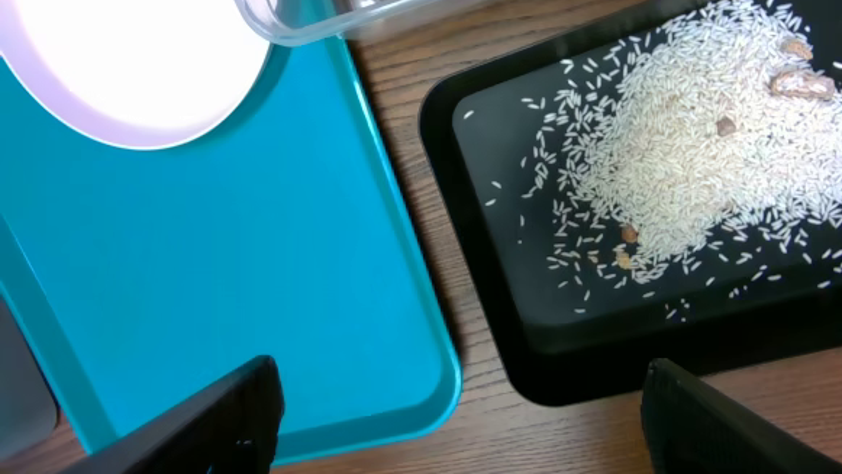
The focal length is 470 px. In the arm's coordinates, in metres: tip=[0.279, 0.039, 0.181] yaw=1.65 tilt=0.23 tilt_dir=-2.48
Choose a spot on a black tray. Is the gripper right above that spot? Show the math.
Black tray: at (577, 357)
Where the gripper would land: (501, 195)
Gap right in the image ≈ 0.049 m
Gap up in the image ≈ -0.099 m
Image right, in the arm's axes = (cos(yaw), sin(yaw)) = (cos(1.65), sin(1.65)) = (-0.079, 0.997)
Image up, in the arm's axes = (-sin(yaw), cos(yaw)) = (-0.997, -0.079)
Move = gap right × image right + gap up × image up = 0.049 × (-0.079, 0.997) + (-0.099) × (-0.997, -0.079) = (0.095, 0.057) m
New position = tip + move = (0.279, 0.039) + (0.095, 0.057) = (0.374, 0.096) m
Length of the move = √(0.095² + 0.057²) = 0.111 m
Lined up (within 0.02 m)? 0.111 ≥ 0.02, so no
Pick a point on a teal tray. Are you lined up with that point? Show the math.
Teal tray: at (200, 255)
Where the gripper would land: (501, 195)
Gap right in the image ≈ -0.200 m
Gap up in the image ≈ -0.049 m
Image right, in the arm's axes = (cos(yaw), sin(yaw)) = (cos(1.65), sin(1.65)) = (-0.079, 0.997)
Image up, in the arm's axes = (-sin(yaw), cos(yaw)) = (-0.997, -0.079)
Move = gap right × image right + gap up × image up = -0.200 × (-0.079, 0.997) + (-0.049) × (-0.997, -0.079) = (0.065, -0.196) m
New position = tip + move = (0.279, 0.039) + (0.065, -0.196) = (0.344, -0.157) m
Length of the move = √(0.065² + (-0.196)²) = 0.206 m
Lined up (within 0.02 m)? 0.206 ≥ 0.02, so no
